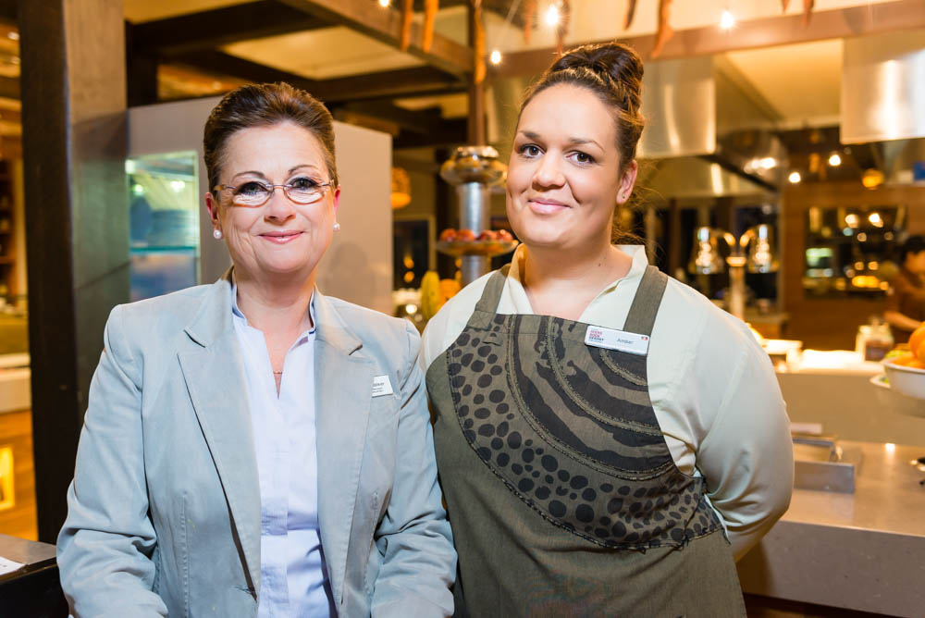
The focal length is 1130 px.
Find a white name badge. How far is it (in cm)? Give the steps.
Position in the image: (617, 340)
Opposite edges: (585, 334), (647, 346)
Apparent size = sqrt((647 - 585)^2 + (346 - 334)^2) = 63 px
Physical size ≈ 7.1 cm
Distance from the camera = focal length * physical size / apparent size = 1130 * 7.1 / 63 = 127.3 cm
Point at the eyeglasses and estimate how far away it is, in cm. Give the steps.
Position in the image: (266, 191)
Opposite edges: (215, 191), (333, 185)
Apparent size = sqrt((333 - 215)^2 + (191 - 185)^2) = 118 px
Physical size ≈ 13.4 cm
Distance from the camera = focal length * physical size / apparent size = 1130 * 13.4 / 118 = 128.3 cm
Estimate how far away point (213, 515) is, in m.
1.22
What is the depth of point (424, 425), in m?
1.35
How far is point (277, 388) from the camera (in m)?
1.30
